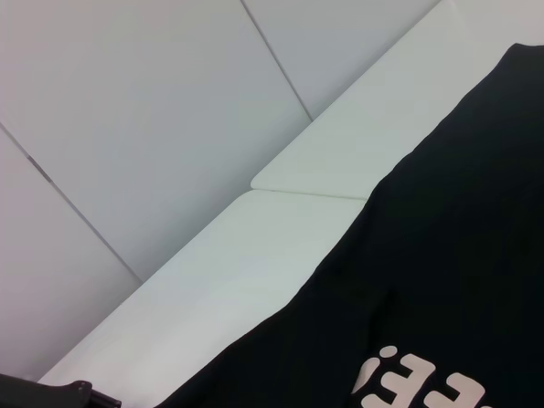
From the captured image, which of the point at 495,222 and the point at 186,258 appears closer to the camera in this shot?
the point at 495,222

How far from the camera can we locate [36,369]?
79.0cm

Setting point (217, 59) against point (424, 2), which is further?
point (424, 2)

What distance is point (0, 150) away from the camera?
0.734 m

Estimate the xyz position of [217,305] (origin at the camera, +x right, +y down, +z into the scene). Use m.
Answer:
(-0.062, 0.114, 0.624)

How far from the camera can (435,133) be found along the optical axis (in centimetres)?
65.8

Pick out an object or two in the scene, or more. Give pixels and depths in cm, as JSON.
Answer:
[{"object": "pale panelled wall", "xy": [141, 93], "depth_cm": 80.8}]

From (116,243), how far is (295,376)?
17.98 inches

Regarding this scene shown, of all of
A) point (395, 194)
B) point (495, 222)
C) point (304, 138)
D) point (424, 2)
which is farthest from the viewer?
point (424, 2)

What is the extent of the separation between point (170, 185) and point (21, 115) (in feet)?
0.743

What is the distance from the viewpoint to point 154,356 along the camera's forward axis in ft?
2.003

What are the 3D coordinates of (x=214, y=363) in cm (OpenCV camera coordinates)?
(-5.4, 14.9, 51.8)

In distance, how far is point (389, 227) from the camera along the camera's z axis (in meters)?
0.553

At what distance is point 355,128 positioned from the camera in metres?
0.812

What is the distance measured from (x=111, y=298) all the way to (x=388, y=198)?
0.459m

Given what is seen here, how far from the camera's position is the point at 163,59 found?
0.815m

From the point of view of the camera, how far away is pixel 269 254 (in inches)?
25.68

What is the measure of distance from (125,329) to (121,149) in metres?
0.263
